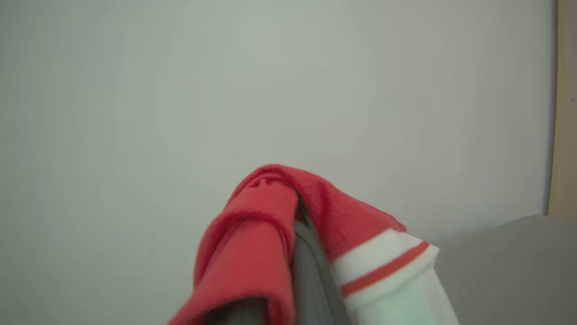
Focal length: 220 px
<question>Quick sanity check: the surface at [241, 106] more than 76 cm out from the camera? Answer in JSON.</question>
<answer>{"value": false}</answer>
